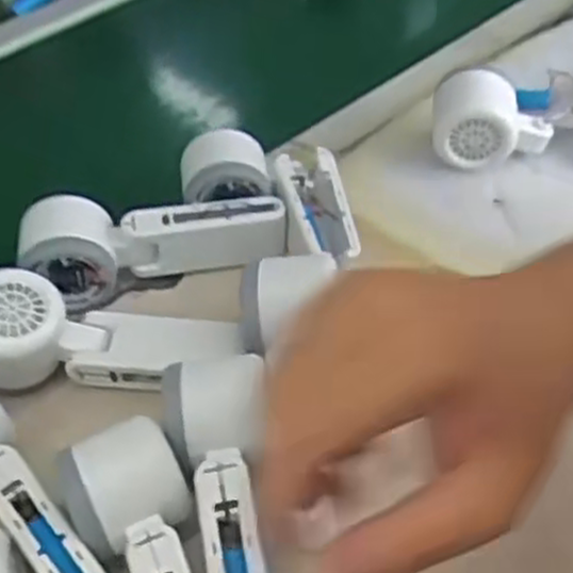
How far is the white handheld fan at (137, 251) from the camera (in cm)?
54.3
